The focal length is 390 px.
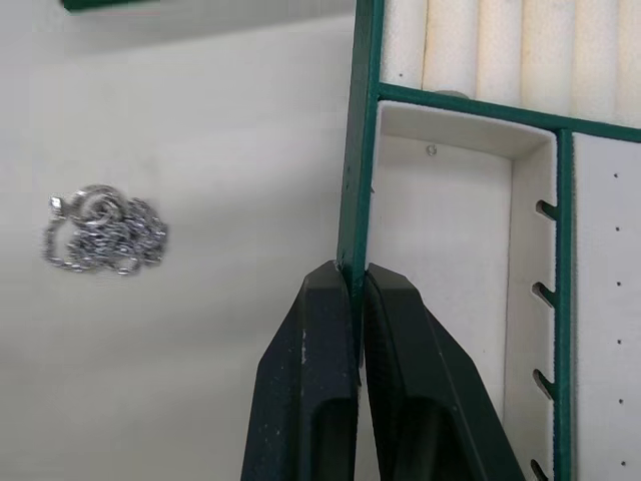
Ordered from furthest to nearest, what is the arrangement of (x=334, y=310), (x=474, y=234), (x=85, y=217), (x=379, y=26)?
(x=85, y=217)
(x=474, y=234)
(x=379, y=26)
(x=334, y=310)

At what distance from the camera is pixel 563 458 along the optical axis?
0.312 ft

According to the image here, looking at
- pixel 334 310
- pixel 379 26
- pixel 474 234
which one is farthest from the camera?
pixel 474 234

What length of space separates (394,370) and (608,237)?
0.08m

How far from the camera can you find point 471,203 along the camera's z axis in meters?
0.12

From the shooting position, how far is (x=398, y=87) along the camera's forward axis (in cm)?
9.8

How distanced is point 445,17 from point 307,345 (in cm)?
9.6

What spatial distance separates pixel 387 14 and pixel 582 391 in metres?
0.11

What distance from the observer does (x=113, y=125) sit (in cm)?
16.2

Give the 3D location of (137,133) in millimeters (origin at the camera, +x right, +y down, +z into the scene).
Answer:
(-75, -45, 163)

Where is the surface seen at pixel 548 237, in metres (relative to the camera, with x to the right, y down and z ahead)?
(0.062, -0.001, 0.106)

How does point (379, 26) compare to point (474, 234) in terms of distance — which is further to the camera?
point (474, 234)

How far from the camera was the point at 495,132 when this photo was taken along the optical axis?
0.358ft

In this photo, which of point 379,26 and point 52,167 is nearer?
point 379,26

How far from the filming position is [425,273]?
117mm

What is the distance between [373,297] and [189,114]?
0.418 feet

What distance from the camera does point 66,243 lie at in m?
0.15

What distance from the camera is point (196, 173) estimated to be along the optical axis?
0.532 ft

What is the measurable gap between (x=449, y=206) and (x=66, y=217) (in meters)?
0.14

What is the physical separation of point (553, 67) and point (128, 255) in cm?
15.7

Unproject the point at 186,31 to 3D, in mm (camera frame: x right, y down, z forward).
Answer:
(-59, -94, 175)

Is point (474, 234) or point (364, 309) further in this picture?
point (474, 234)

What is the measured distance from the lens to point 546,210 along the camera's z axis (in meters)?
0.11
